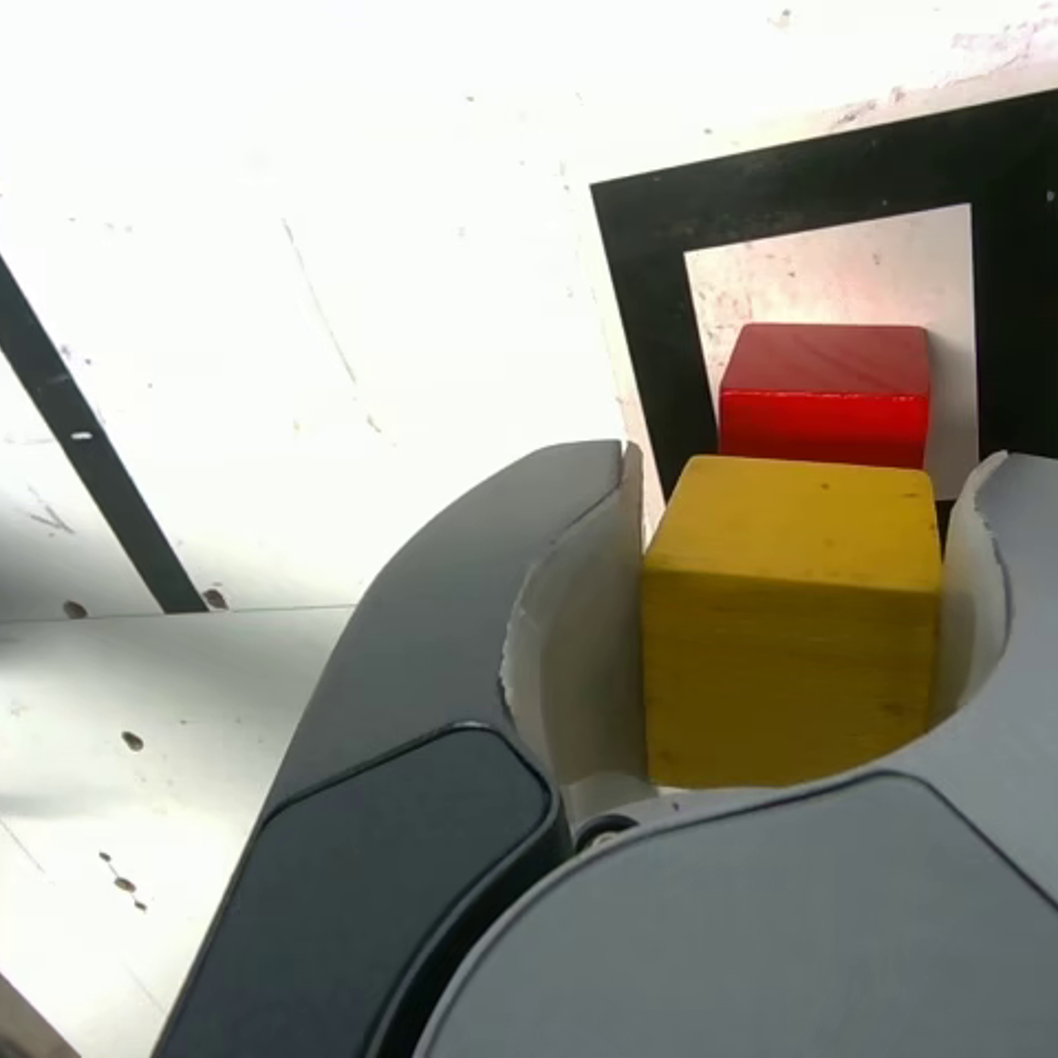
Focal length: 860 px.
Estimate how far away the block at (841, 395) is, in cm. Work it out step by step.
Actual span ≈ 3.9 cm
Edges: (722, 392), (929, 398)
Span in the image = √((929 − 722)² + (398 − 392)²) = 207 px
Depth = focal length × actual span / span in the image = 860 × 3.9 / 207 = 16.2 cm
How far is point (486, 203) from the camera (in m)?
0.20
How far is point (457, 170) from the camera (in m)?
0.20
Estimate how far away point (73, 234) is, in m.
0.23
